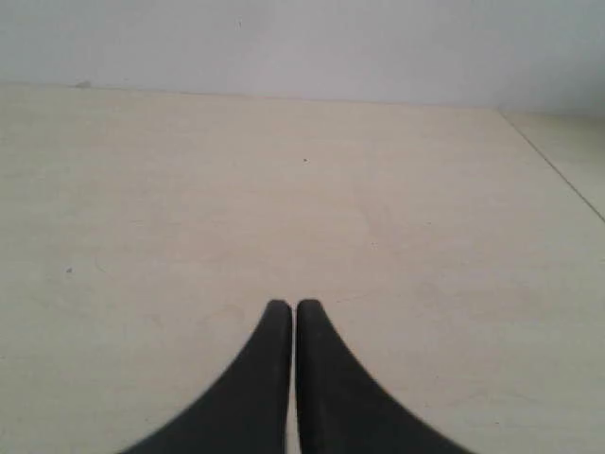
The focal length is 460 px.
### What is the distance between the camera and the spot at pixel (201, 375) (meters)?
The camera is 0.290 m from the spot at pixel (201, 375).

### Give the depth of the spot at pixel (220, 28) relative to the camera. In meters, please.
The spot at pixel (220, 28) sits about 0.597 m away.

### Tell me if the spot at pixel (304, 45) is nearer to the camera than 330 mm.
no

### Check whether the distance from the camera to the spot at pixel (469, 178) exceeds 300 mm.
yes

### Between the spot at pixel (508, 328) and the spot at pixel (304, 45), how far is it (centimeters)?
About 43.4 cm apart.

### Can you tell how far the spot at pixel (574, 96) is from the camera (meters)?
Roughly 0.692 m.

